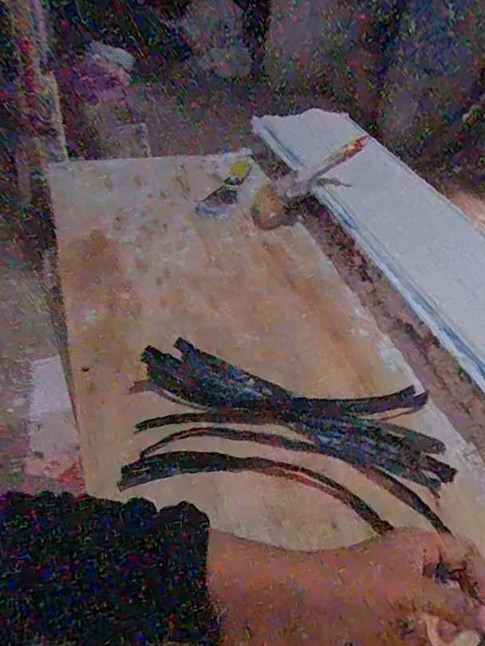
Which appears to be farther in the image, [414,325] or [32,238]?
[414,325]

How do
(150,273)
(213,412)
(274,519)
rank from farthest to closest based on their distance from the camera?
(150,273)
(213,412)
(274,519)

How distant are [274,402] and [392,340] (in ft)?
0.608

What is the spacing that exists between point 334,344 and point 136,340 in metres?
0.228

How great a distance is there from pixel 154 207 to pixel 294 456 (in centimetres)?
43.9

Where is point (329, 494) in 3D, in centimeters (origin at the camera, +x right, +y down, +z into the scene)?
(8.0, 15.8, 45.0)

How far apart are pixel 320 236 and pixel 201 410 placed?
0.355m

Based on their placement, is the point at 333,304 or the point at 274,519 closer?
the point at 274,519

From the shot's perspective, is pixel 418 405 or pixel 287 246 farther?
pixel 287 246

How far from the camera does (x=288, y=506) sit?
0.440 metres

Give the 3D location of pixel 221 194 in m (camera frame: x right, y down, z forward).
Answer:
(-0.033, -0.199, 0.757)

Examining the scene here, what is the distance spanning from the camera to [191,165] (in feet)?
2.811

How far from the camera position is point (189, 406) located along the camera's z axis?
1.619ft

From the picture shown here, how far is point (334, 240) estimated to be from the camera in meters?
0.705

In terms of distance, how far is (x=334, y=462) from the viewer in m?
0.470

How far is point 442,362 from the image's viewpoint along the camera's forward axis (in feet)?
1.795

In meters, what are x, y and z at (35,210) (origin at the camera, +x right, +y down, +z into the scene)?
(-0.210, -0.114, 0.498)

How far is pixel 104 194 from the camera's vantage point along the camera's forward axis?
0.773 m

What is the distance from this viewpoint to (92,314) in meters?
0.578

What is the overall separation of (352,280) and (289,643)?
420 millimetres

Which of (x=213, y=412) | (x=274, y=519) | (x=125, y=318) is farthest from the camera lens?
(x=125, y=318)

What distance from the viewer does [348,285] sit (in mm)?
638

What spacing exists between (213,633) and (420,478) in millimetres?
224
